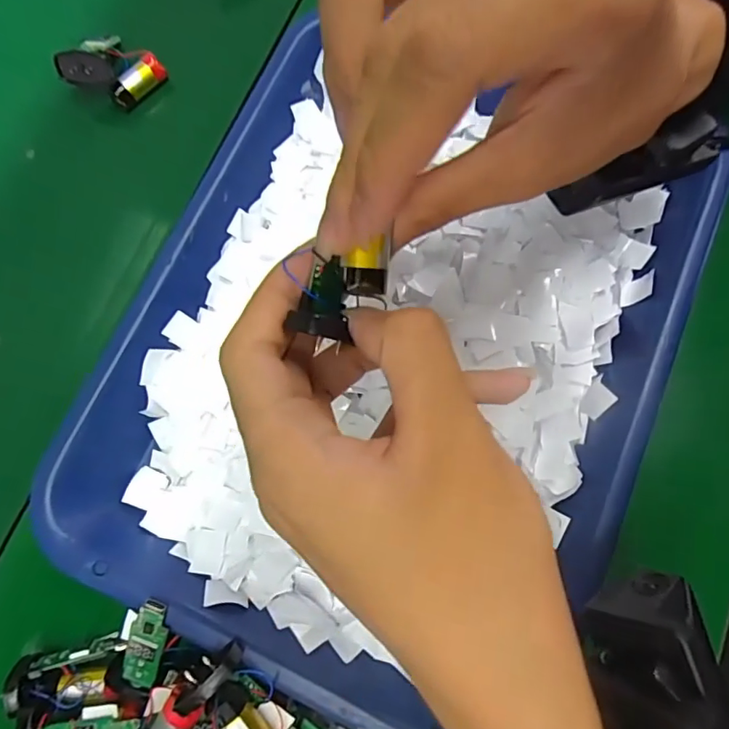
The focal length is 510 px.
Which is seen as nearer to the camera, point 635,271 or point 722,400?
point 635,271

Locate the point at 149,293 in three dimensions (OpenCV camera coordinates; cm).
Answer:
(-11.0, -3.6, 26.3)

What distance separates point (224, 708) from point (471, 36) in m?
0.231

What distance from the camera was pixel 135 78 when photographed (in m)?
0.323

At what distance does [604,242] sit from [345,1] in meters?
0.190

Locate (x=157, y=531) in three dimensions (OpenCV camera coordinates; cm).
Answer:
(-10.3, 8.3, 25.5)

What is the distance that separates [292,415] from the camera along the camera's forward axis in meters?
0.130

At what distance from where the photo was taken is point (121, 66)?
0.330 meters

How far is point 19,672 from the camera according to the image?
0.229 m

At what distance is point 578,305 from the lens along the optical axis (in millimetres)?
253

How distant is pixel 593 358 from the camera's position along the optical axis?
0.256 metres

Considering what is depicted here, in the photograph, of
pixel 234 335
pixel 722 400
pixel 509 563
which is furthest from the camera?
pixel 722 400

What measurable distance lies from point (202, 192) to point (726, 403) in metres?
0.335

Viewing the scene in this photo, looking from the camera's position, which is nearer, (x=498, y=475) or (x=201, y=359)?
(x=498, y=475)

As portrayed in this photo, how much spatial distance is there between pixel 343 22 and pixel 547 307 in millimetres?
169

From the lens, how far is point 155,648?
220 millimetres

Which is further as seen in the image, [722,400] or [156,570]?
[722,400]

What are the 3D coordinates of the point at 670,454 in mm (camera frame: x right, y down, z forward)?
(198, 59, 331)

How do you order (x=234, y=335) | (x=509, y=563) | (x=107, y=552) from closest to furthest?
1. (x=509, y=563)
2. (x=234, y=335)
3. (x=107, y=552)

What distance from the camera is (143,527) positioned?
25.6cm

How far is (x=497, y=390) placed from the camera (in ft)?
0.542

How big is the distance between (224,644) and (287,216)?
0.711 ft

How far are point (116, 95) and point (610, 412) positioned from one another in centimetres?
34.3
